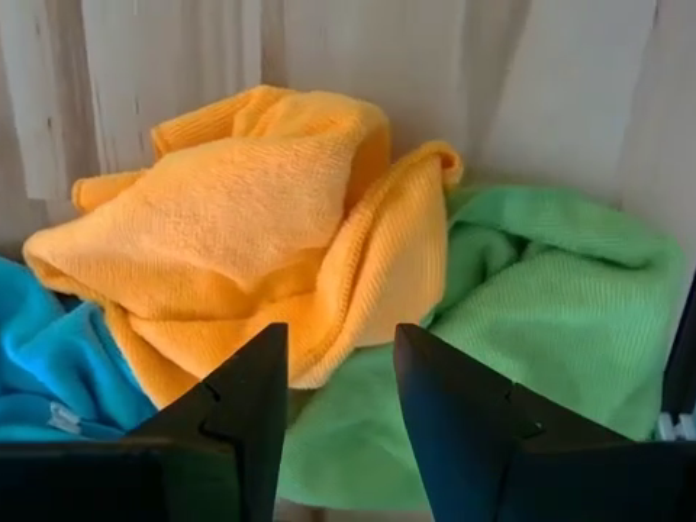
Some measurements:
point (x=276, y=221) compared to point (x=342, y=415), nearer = point (x=276, y=221)
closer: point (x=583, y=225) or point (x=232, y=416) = point (x=232, y=416)
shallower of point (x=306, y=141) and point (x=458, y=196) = point (x=306, y=141)
